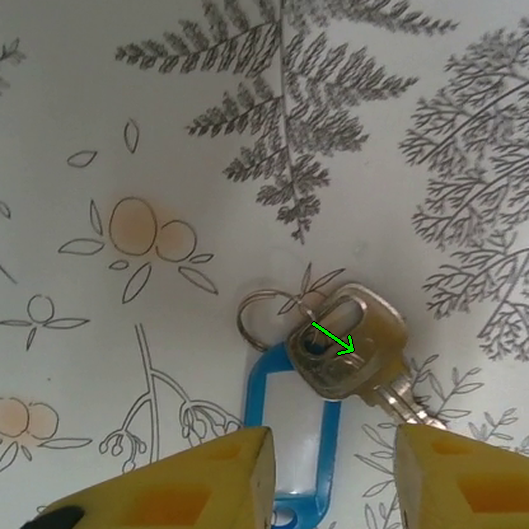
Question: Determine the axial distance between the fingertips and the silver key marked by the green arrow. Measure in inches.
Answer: 0.9

